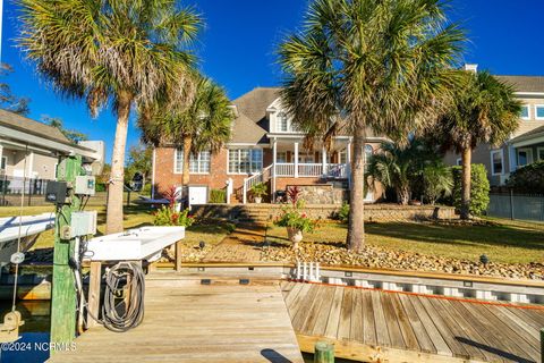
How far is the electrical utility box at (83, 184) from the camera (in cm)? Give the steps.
Endpoints: (74, 185), (95, 185)
Real size: about 24.9 cm
Size in pixels = 95 - 74 = 21 px
Focal length: about 270 px
Depth = focal length * real size / size in pixels = 270 * 24.9 / 21 = 320.1 cm
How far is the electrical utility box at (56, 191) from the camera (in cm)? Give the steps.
Endpoints: (56, 181), (56, 203)
Real size: about 25.6 cm
Size in pixels = 203 - 181 = 22 px
Depth = focal length * real size / size in pixels = 270 * 25.6 / 22 = 314.2 cm
